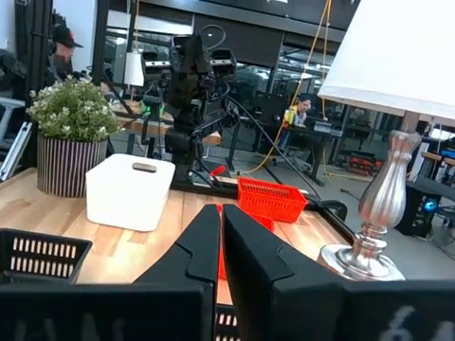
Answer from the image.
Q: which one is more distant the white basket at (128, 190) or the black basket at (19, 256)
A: The white basket lies farther out.
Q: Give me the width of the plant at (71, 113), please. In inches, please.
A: It's about 5.3 inches across.
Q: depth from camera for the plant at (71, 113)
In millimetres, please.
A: 585 millimetres, roughly.
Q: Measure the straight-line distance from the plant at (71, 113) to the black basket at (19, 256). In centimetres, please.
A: ~30.3 centimetres
